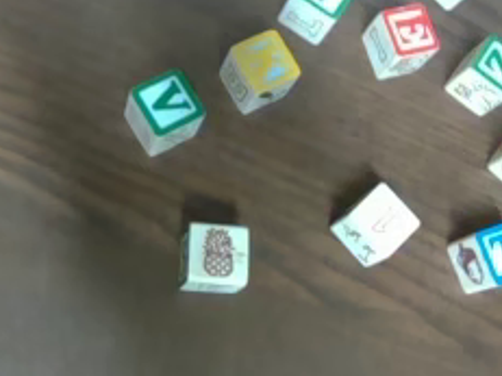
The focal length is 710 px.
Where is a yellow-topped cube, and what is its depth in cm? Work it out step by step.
Pixel: (259, 72)
Edges: (226, 87), (290, 55)
Apparent span = sqrt((290 - 226)^2 + (87 - 55)^2) = 72 px
Physical span: about 3.9 cm
Depth = focal length * physical span / apparent span = 710 * 3.9 / 72 = 38.5 cm
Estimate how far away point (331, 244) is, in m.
0.397
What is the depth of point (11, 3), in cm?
39.9
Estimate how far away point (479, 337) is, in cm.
39.9
